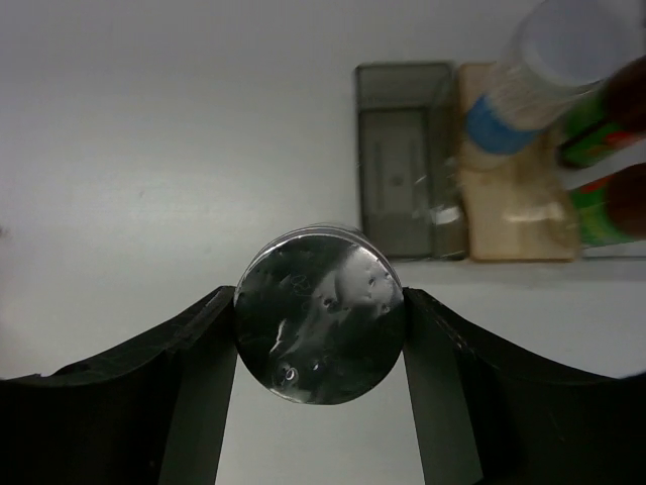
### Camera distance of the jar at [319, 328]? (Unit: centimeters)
Around 12.3 centimeters.

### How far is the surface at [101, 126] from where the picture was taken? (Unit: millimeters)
Around 375 millimeters.

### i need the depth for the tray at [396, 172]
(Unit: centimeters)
The camera is 36.0 centimeters from the tray at [396, 172].

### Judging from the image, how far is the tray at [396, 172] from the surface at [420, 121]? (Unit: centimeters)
approx 5.3 centimeters

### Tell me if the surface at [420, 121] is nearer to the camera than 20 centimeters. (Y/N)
N

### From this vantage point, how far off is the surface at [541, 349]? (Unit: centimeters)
Close to 34.1 centimeters.

